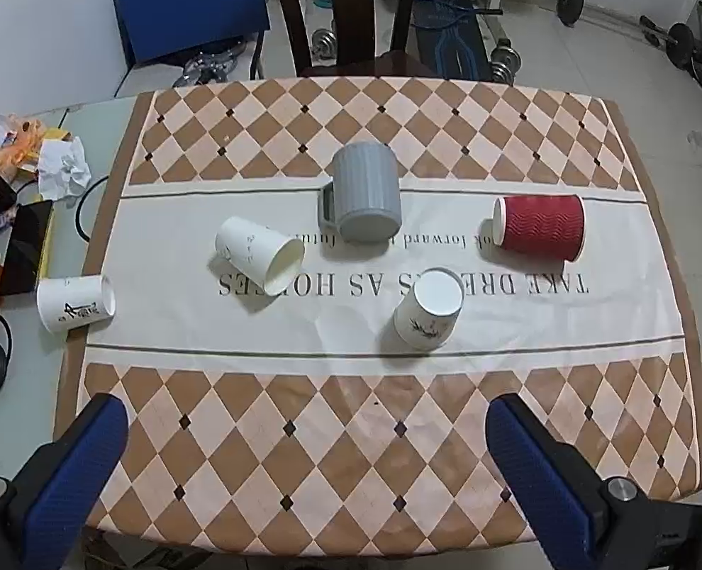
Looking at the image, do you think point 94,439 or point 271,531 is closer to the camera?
point 94,439

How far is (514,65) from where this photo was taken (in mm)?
1669

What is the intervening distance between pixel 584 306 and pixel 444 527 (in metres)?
0.323

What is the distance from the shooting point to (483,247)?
1.792 ft

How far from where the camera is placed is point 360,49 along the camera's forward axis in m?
1.109

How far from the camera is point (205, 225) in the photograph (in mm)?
548

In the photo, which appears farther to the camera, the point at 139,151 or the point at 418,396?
the point at 139,151

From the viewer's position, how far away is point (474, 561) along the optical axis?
957 millimetres

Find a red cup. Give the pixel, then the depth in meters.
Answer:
(542, 226), 0.486 meters

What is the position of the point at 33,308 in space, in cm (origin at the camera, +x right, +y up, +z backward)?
(-44.3, -3.7, -49.4)

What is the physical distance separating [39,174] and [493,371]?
73.9 cm

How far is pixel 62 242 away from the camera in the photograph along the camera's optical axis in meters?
0.536

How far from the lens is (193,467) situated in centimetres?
42.7

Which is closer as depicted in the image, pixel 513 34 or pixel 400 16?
pixel 400 16

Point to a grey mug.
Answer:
(365, 203)

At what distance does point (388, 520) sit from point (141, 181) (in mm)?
557

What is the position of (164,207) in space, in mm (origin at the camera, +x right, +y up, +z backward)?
(-257, 108, -559)

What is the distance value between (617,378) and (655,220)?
0.284 metres

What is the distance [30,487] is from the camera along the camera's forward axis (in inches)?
2.51
